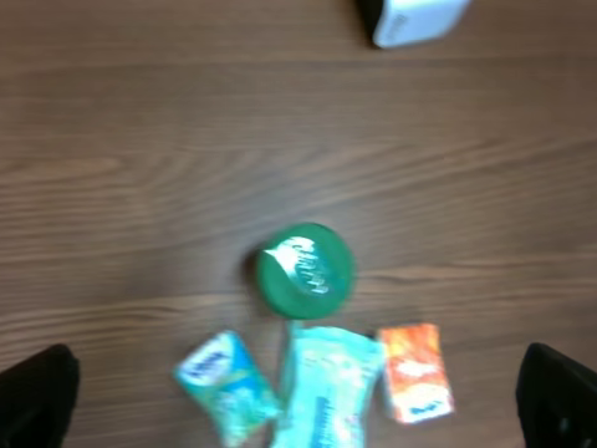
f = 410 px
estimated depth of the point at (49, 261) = 31.4 centimeters
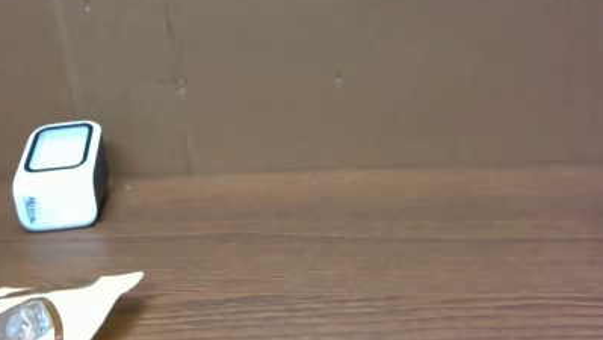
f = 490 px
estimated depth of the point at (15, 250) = 47.5 centimeters
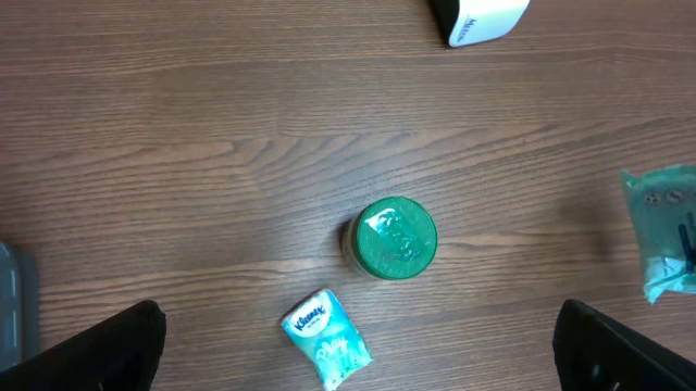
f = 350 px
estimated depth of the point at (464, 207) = 37.8 centimeters
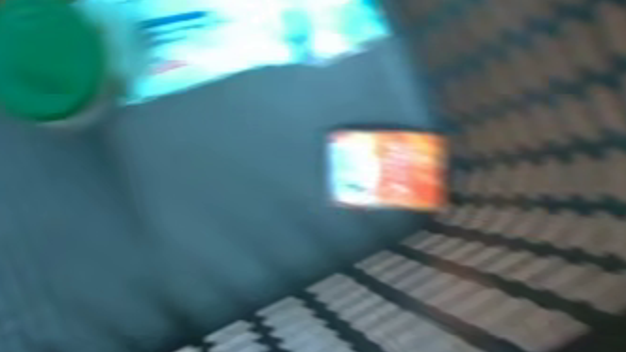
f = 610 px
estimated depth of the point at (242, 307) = 40.6 centimeters
